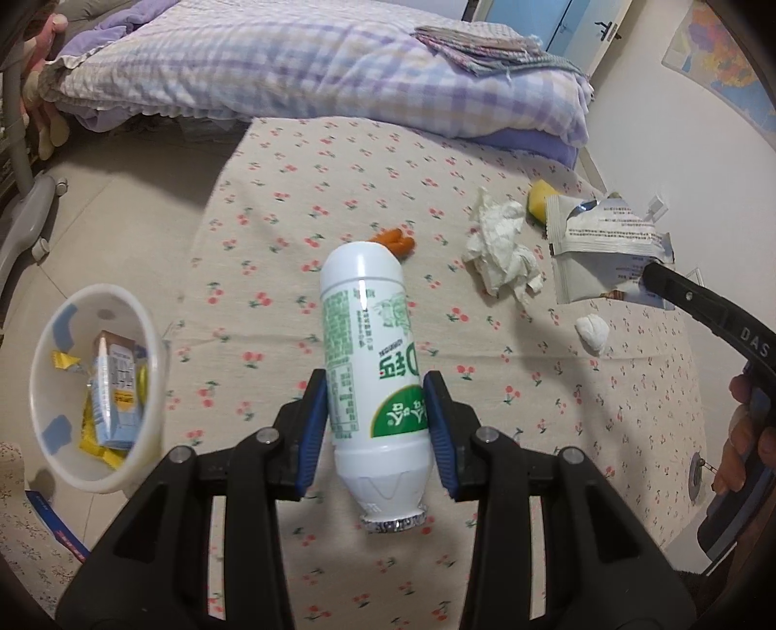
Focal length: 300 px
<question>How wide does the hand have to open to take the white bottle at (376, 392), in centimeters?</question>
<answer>About 3.3 centimeters</answer>
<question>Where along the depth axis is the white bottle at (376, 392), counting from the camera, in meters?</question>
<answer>About 0.096 meters</answer>
